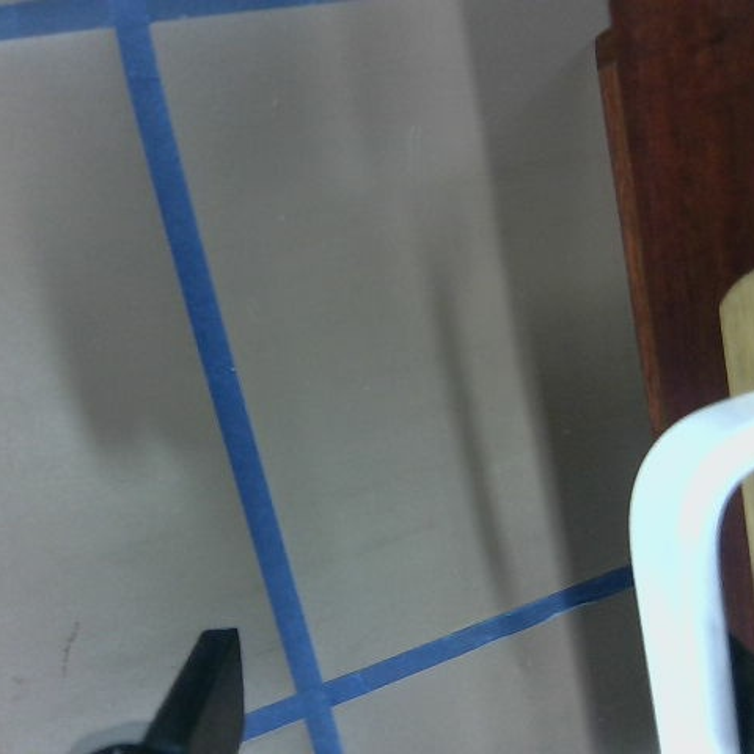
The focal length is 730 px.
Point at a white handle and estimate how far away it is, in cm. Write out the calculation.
Position in the image: (699, 462)
Opposite edges: (656, 722), (753, 393)
Apparent size = √((753 - 656)² + (722 - 393)²) = 343 px
Physical size ≈ 6.5 cm
Depth = focal length × physical size / apparent size = 730 × 6.5 / 343 = 13.8 cm
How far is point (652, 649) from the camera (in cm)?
13.5
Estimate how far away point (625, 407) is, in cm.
29.6
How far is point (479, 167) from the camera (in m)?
0.264
